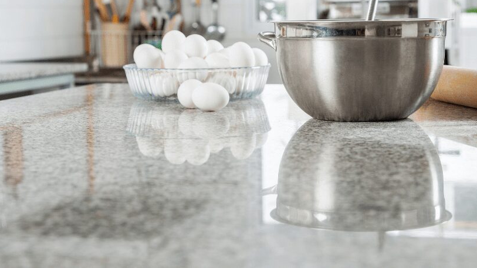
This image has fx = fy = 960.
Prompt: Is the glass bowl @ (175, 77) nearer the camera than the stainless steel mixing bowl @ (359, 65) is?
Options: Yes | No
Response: No

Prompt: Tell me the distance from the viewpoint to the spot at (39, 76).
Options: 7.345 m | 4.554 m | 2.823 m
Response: 2.823 m

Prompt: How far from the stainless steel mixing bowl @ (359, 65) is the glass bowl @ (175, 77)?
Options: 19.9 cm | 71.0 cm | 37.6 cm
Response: 37.6 cm

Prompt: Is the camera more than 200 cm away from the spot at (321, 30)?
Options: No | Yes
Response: No

